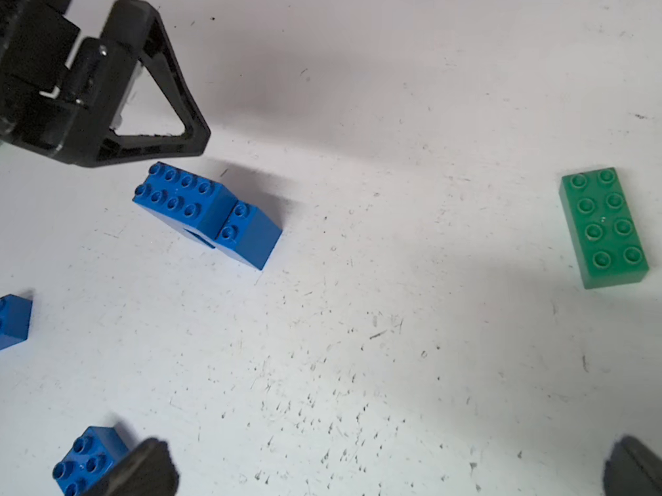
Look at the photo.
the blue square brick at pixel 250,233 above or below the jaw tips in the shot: above
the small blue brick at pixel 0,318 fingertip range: 38.3 cm
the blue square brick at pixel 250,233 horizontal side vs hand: left
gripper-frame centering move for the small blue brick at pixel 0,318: 29.8 cm left, then 13.2 cm down
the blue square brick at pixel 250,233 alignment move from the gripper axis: 9.7 cm left, then 6.1 cm down
